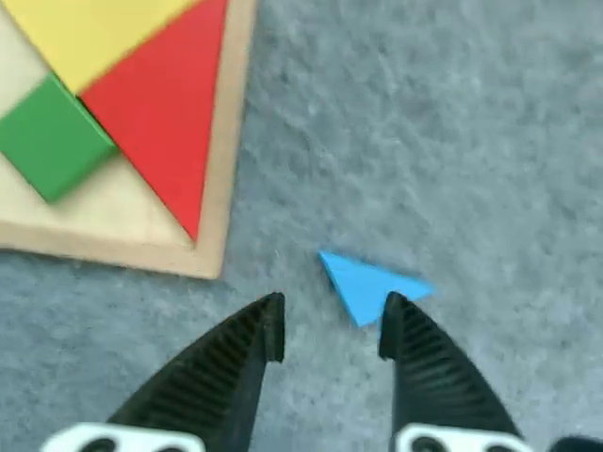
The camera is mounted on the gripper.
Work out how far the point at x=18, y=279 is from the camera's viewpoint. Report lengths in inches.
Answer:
~6.8 in.
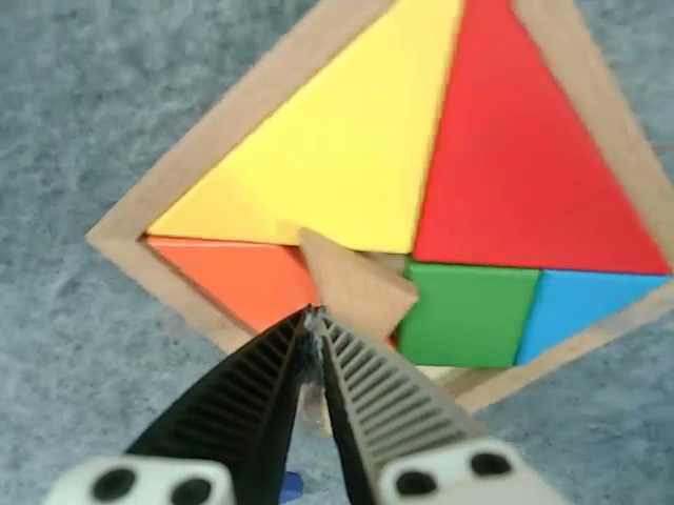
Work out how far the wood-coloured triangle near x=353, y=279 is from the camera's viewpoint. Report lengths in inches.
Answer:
~4.9 in.
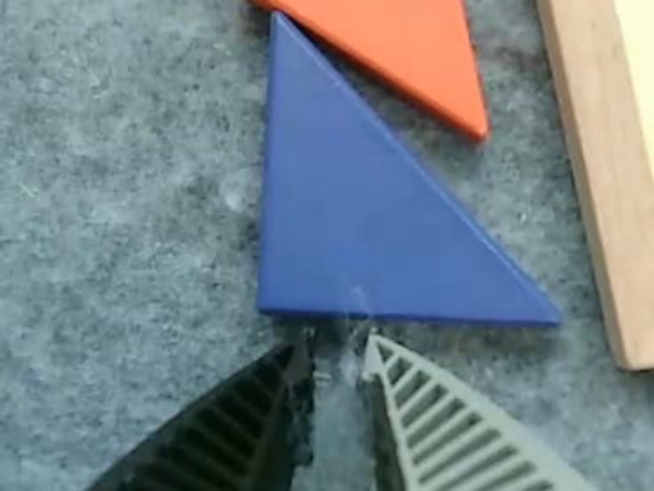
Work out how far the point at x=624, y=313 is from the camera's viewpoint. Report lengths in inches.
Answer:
~4.7 in.
